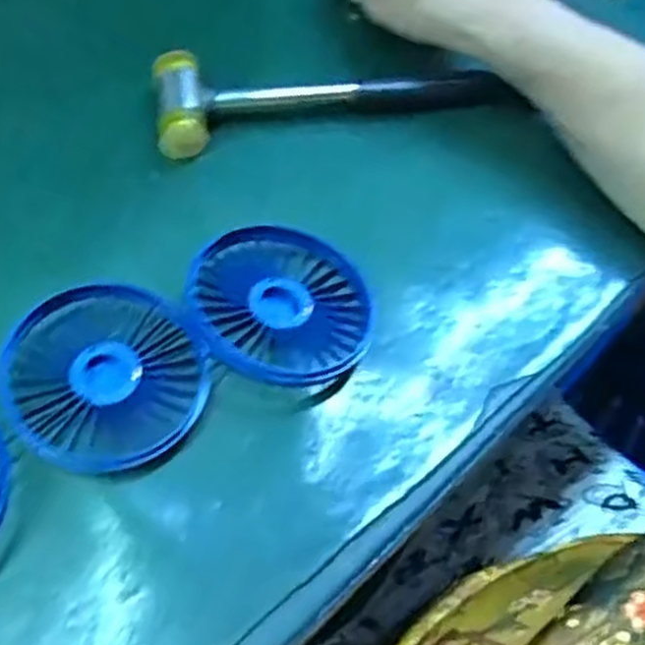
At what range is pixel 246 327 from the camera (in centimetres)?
35.4

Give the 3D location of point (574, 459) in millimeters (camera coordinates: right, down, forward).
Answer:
(191, 104, 610)

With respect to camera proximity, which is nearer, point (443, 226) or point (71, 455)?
point (71, 455)

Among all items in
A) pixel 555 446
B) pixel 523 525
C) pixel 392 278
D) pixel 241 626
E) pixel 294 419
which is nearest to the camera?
pixel 241 626

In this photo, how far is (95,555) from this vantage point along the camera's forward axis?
0.311 m

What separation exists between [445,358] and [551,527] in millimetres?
246

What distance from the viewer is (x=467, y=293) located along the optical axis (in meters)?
0.395

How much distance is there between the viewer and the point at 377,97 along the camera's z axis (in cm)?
43.6

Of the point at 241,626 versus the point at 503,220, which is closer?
the point at 241,626

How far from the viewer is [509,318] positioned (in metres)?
0.391

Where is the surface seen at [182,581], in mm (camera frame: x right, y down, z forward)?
(-56, 103, 312)

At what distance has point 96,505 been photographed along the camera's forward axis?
1.041 feet

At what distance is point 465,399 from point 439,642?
11.6cm

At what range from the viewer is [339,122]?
1.437ft

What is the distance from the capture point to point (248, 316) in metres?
0.355

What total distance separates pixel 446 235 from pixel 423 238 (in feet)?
0.044

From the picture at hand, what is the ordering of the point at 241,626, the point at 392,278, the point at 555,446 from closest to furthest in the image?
the point at 241,626 → the point at 392,278 → the point at 555,446

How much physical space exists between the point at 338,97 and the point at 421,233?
0.092 meters

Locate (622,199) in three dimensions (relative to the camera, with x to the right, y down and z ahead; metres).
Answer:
(0.160, -0.066, 0.428)

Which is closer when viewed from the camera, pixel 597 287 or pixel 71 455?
pixel 71 455

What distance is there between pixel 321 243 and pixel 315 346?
5.5 centimetres

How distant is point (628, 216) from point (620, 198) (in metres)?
0.011

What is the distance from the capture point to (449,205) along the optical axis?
1.369 ft
